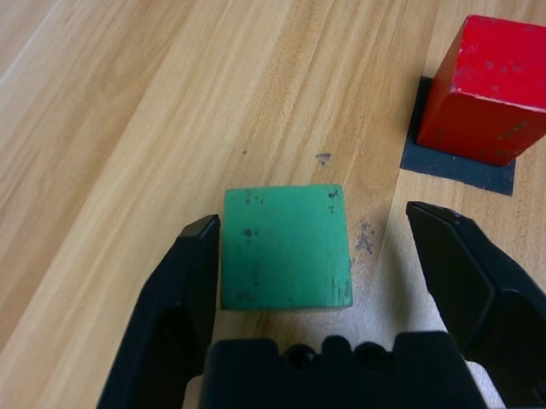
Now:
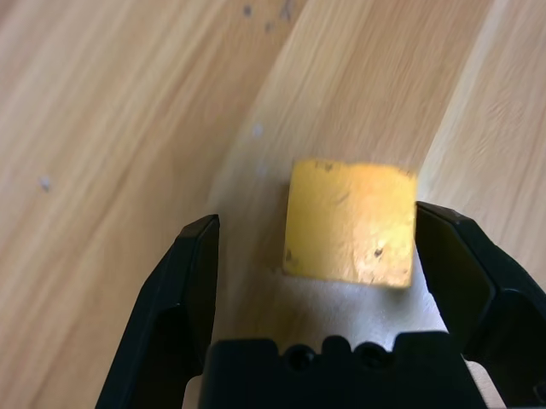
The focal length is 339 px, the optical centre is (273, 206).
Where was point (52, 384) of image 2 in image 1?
out of view
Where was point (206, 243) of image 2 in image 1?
on the gripper
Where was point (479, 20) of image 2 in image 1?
out of view
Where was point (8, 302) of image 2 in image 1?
out of view
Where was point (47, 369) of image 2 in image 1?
out of view
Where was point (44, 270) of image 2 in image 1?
out of view
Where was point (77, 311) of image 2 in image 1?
out of view
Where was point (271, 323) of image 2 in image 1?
out of view
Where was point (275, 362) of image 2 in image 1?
on the gripper
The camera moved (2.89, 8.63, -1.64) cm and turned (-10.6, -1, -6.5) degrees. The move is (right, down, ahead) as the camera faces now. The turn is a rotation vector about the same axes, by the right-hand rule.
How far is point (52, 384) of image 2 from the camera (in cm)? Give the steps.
Match in image 1: out of view, so can't triangulate
Depth by eye ≈ 14.1 cm
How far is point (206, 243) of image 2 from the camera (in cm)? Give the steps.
Match in image 1: it moves with the camera, so can't triangulate
Depth by eye ≈ 10.3 cm
